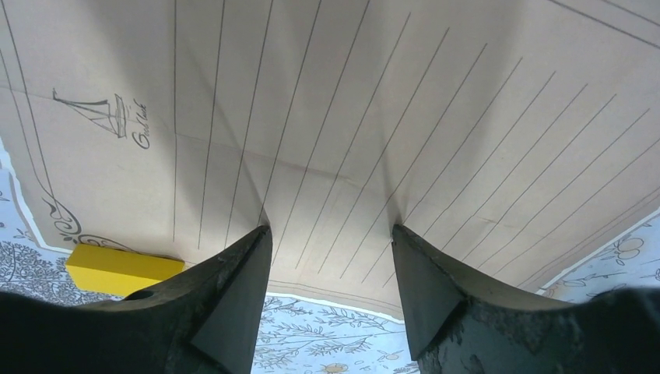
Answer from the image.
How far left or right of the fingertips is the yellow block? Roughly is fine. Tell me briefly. Around 103 millimetres left.
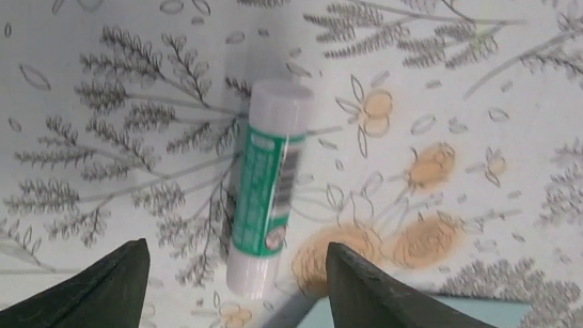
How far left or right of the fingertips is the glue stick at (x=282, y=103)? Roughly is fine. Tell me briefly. Around 14 millimetres right.
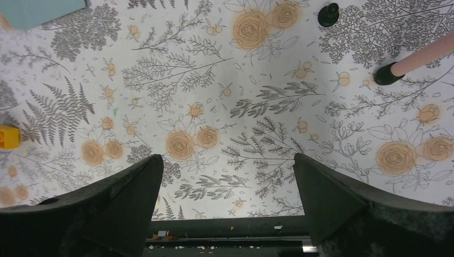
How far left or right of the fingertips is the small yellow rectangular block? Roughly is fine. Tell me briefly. Around 345 millimetres left.
